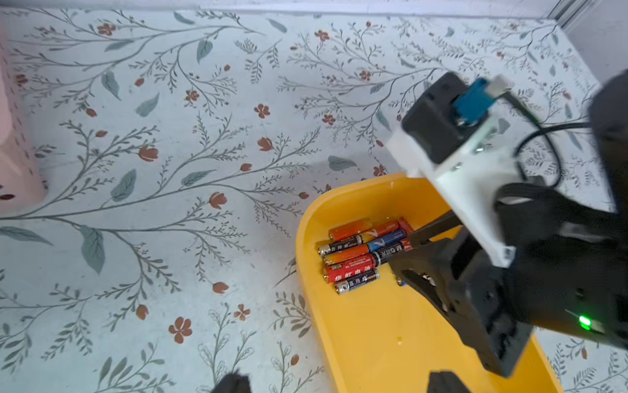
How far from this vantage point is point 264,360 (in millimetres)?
265

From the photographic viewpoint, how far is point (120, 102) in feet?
1.08

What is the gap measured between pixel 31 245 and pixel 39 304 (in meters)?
0.04

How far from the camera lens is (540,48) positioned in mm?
519

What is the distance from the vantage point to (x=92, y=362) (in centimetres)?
24.6

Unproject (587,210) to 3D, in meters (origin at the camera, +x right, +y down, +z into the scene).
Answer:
(0.126, 0.006, 0.140)

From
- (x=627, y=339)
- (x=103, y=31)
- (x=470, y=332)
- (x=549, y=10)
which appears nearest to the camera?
(x=627, y=339)

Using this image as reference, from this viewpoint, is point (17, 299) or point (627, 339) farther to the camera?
point (17, 299)

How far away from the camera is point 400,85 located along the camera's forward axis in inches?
16.39

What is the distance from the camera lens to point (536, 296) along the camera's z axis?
15.2cm

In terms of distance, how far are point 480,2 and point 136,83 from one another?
20.97 inches

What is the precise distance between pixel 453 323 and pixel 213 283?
191mm

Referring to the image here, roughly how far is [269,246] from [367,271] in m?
0.09

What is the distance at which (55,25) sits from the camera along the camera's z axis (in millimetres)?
347

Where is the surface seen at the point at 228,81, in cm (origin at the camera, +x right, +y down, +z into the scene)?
(-8.8, -11.4, 36.5)

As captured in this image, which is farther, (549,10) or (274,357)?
(549,10)

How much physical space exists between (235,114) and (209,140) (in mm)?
38

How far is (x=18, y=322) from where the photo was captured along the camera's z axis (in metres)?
0.25

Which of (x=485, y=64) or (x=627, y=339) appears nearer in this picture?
(x=627, y=339)

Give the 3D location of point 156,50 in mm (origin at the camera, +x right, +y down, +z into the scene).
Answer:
(-159, -139, 361)

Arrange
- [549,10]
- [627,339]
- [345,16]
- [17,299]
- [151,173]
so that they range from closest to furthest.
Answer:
1. [627,339]
2. [17,299]
3. [151,173]
4. [345,16]
5. [549,10]

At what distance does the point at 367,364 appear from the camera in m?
0.27

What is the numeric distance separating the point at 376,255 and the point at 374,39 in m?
0.28
